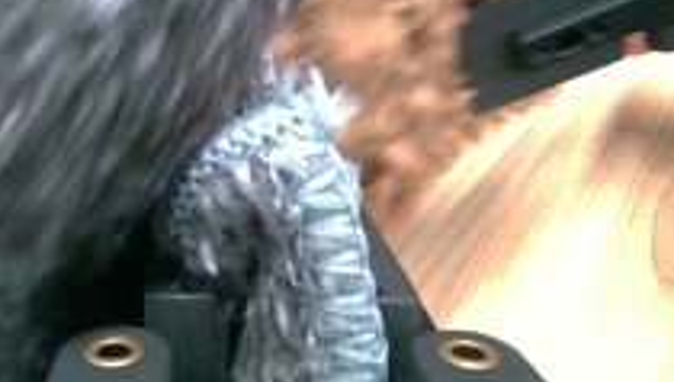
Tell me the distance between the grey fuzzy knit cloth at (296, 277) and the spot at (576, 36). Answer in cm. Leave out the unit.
9.9
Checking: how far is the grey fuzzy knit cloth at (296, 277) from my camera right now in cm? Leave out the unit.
8.4
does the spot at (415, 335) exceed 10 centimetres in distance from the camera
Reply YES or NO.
NO
